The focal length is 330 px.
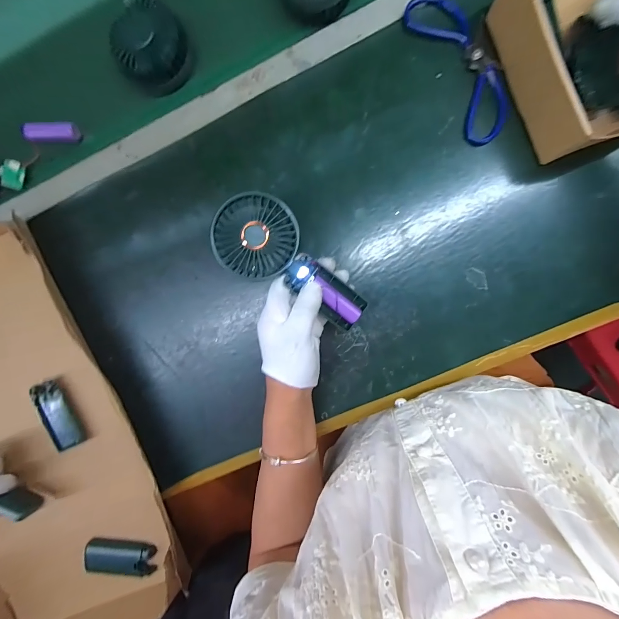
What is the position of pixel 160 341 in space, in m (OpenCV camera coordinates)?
(-0.189, 0.041, 0.425)

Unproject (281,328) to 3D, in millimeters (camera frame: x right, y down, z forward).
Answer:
(-29, 20, 346)

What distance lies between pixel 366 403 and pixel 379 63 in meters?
0.395

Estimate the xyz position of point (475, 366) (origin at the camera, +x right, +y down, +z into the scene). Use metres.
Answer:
(0.196, 0.068, 0.389)

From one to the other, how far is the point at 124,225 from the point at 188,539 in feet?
1.741

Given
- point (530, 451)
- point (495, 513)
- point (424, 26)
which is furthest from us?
point (424, 26)

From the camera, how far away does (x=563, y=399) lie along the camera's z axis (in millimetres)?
263

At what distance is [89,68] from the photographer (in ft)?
1.690

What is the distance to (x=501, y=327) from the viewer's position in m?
0.389

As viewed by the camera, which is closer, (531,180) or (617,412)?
(617,412)

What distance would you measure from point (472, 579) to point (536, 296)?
1.031 feet

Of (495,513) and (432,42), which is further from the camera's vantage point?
(432,42)

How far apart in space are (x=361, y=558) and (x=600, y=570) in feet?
0.428

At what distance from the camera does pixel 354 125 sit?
1.271ft

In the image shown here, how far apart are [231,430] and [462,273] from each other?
0.349 m

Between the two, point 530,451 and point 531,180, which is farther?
point 531,180

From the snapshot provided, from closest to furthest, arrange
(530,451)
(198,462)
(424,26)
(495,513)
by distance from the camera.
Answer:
(495,513) < (530,451) < (424,26) < (198,462)

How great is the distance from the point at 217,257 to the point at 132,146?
0.693 feet

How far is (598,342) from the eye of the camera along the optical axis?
61.6cm

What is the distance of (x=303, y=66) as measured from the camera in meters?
0.396

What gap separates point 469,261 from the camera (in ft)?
1.260

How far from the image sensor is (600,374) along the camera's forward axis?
0.636 metres

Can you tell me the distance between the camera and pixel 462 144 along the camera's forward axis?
0.376 metres
